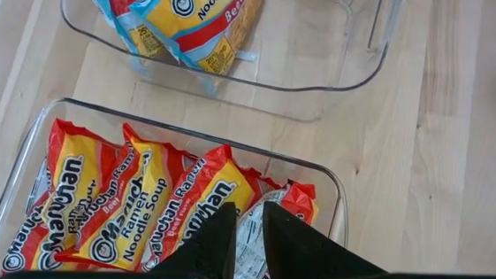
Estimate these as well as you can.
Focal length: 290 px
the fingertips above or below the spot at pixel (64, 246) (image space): Above.
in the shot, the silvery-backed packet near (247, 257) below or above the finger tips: Below.
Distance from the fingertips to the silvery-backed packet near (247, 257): 10 centimetres.
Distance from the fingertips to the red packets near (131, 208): 14 centimetres.
